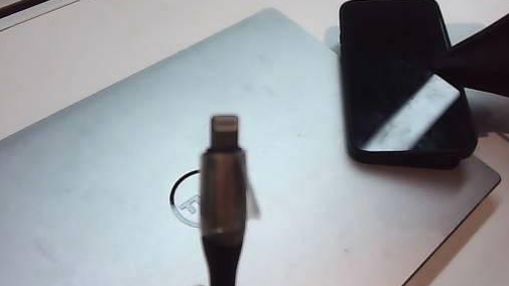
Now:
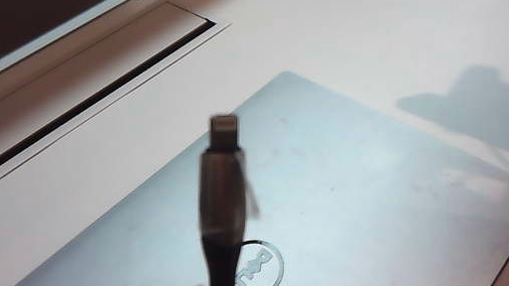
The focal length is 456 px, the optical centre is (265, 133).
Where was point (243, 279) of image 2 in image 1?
[193, 205]
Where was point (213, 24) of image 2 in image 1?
out of view
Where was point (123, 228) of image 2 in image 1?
[74, 132]
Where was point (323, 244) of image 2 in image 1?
[280, 185]
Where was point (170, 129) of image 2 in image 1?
[139, 42]
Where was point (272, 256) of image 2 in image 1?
hidden
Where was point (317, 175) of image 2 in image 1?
[286, 119]
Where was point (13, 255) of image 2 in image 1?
out of view
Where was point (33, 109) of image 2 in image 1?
out of view
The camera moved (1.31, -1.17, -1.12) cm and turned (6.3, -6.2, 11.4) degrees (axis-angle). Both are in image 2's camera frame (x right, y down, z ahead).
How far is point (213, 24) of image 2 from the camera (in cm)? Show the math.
Match in image 1: out of view, so can't triangulate
Estimated depth ≈ 52.7 cm
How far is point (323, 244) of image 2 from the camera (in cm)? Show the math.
Match in image 1: (280, 185)
Lens distortion: small
Corrected for the turn = (280, 185) rotated by (-6.3, 6.2, -11.4) degrees = (346, 228)
Disparity in x = 346 − 323 = 23 px
Pixels from centre = 346 − 265 = 81 px
Depth = (focal length × move right − pixels from centre × move ahead) ÷ disparity = (456 × 1.31 − 81 × (-1.12)) ÷ 23 = (597.36 − (-90.72)) ÷ 23 = 688.08 ÷ 23 = 29.9 cm
